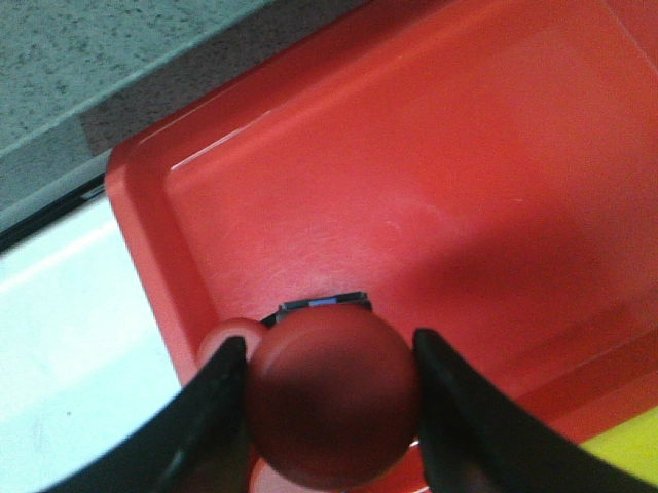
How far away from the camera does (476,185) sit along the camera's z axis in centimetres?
28.9

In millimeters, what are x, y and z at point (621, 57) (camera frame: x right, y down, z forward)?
(165, -99, 285)

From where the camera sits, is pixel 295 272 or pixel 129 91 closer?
pixel 129 91

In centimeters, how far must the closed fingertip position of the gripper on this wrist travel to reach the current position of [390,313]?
17.2

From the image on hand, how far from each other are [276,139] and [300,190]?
0.038m

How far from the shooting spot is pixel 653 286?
261 mm

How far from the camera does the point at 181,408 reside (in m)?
0.083

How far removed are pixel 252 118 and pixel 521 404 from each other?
0.222 metres

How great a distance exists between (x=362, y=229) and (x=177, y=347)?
123 millimetres

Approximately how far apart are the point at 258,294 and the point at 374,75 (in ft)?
0.497

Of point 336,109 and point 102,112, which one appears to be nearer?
point 102,112

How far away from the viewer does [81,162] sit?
279mm

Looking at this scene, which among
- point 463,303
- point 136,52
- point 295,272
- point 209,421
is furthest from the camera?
point 295,272

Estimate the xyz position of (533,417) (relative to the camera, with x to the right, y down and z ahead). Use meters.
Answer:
(0.032, 0.028, 0.078)

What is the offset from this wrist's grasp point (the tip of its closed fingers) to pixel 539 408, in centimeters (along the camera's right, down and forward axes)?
(10.1, 5.3, 13.2)

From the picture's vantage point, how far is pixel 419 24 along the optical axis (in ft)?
1.000

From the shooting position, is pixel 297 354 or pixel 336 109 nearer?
pixel 297 354

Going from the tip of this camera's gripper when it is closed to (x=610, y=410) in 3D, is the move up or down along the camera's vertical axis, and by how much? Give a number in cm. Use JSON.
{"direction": "down", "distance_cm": 4.8}

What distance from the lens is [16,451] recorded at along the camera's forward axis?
32.1cm

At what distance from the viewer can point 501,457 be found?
6.6cm

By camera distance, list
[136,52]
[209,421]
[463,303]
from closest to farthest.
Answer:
1. [209,421]
2. [136,52]
3. [463,303]

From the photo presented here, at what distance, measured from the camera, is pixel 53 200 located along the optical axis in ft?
1.099

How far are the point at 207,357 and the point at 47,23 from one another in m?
0.183

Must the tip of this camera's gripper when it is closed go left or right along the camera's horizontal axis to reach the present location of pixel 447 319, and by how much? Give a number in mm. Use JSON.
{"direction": "right", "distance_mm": 64}

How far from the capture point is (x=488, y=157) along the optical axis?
29.0 centimetres

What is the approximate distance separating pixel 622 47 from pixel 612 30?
0.012m

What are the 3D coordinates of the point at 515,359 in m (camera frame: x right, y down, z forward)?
(0.100, 0.066, 0.268)
